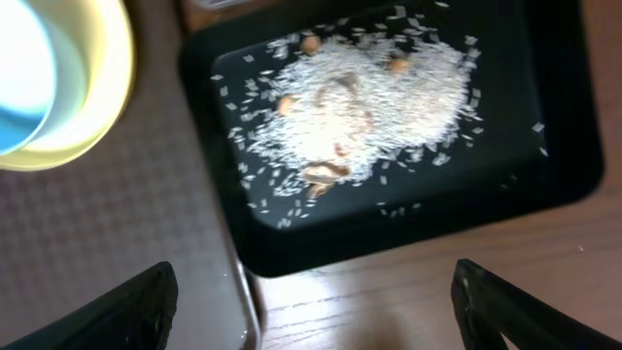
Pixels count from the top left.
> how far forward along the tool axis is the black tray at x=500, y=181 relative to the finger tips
0.163 m
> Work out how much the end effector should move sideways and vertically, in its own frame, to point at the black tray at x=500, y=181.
right by 0.158 m, then down by 0.042 m
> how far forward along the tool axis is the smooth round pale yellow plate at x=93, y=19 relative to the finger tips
0.198 m
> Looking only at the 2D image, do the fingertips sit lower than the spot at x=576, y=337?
no
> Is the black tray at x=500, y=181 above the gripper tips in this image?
yes
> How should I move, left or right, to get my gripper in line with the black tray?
right
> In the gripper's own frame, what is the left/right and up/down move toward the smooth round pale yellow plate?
left by 0.169 m, then up by 0.079 m
